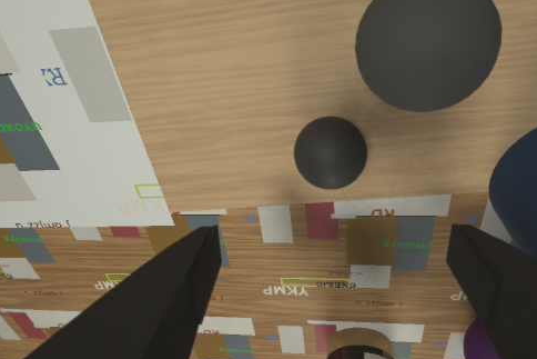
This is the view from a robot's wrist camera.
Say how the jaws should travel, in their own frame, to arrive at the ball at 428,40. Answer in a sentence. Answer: Your fingertips get to the ball at 428,40 if you move the hand 1.3 inches right, 2.6 inches up and 0.9 inches forward.
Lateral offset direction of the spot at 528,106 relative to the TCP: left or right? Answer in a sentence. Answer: Aligning the TCP with the spot at 528,106 requires a shift to the right.
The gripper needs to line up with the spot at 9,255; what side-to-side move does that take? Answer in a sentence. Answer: Laterally, the spot at 9,255 lies away from the gripper tips by 10.2 inches left.
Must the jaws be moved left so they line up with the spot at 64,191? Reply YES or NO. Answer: YES.
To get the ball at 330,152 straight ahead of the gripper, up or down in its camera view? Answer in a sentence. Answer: In my own camera frame, to point at the ball at 330,152 I have to go up.
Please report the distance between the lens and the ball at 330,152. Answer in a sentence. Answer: The ball at 330,152 has a depth from the camera of 6.3 inches.
